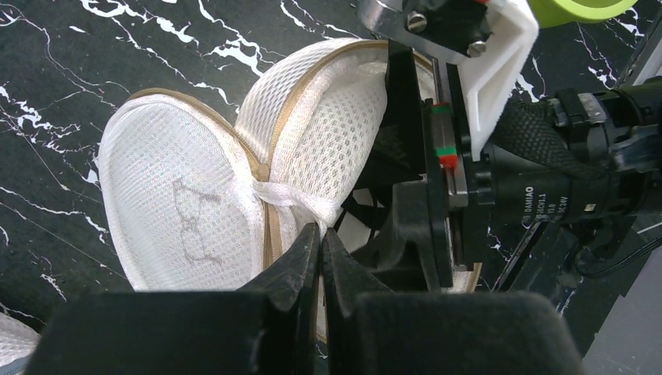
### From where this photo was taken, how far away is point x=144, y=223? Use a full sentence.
Point x=144, y=223 lies at roughly 20.2 cm from the camera.

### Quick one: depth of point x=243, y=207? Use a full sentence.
The camera is separated from point x=243, y=207 by 15.4 cm.

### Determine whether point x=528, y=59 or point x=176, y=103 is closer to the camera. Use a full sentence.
Between point x=528, y=59 and point x=176, y=103, the one closer to the camera is point x=176, y=103.

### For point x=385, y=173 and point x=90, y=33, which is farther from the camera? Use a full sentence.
Of point x=385, y=173 and point x=90, y=33, the one farther from the camera is point x=90, y=33.

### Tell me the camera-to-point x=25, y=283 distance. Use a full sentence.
Point x=25, y=283 has a depth from the camera of 23.8 cm.

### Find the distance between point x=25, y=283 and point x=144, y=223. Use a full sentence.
The distance of point x=25, y=283 from point x=144, y=223 is about 12.1 cm.

